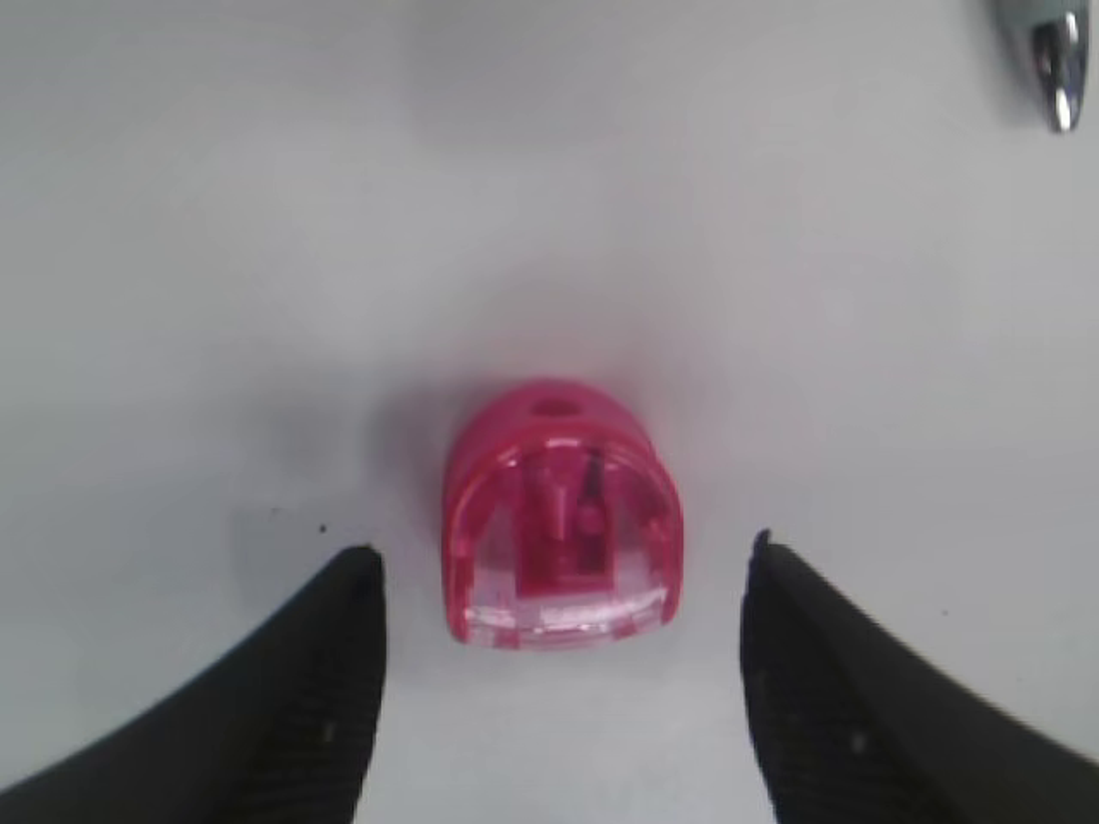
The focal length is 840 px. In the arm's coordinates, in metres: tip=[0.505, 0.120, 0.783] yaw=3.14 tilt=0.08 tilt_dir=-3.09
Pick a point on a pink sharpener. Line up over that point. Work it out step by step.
Pink sharpener: pixel (560, 515)
Where the gripper would land: (565, 588)
Gap right in the picture: about -0.001 m
Gap up in the picture: about 0.012 m
Picture right, in the arm's axes = (cos(yaw), sin(yaw)) = (cos(3.14), sin(3.14)) = (-1.000, 0.002)
Picture up, in the arm's axes = (-sin(yaw), cos(yaw)) = (-0.002, -1.000)
Move = gap right * picture right + gap up * picture up = -0.001 * (-1.000, 0.002) + 0.012 * (-0.002, -1.000) = (0.001, -0.012) m
Target = tip + move = (0.505, 0.120) + (0.001, -0.012) = (0.506, 0.108) m
Length of the move = sqrt(0.001^2 + (-0.012)^2) = 0.012 m
Lined up already (within 0.02 m)? 0.012 < 0.02, so yes
